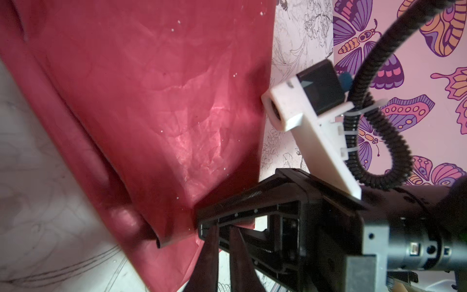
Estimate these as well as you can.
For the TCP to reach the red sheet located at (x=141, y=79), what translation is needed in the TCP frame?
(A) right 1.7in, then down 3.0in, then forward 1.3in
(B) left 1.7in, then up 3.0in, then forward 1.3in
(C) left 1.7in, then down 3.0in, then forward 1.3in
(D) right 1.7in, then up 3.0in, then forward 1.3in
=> (B)
